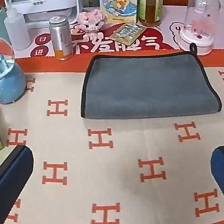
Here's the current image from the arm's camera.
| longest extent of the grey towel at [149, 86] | 29.7 centimetres |
